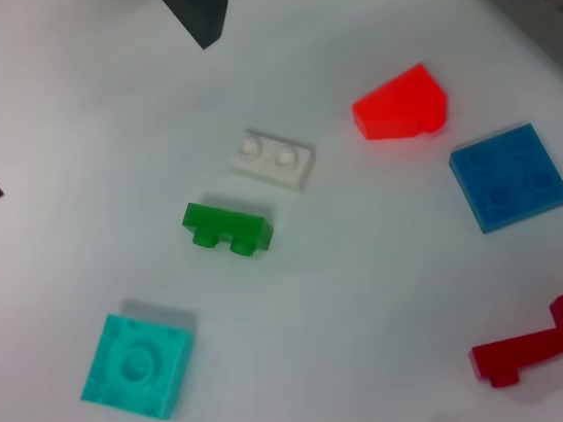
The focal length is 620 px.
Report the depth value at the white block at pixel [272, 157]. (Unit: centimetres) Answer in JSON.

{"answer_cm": 24.6}

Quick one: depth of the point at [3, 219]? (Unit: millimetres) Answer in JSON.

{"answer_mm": 270}

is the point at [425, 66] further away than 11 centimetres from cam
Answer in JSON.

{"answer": true}

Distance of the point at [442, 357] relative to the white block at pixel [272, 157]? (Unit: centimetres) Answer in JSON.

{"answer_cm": 9.8}

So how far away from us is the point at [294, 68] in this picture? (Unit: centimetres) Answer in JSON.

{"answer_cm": 26.7}

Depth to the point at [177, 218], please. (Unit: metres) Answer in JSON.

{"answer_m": 0.254}

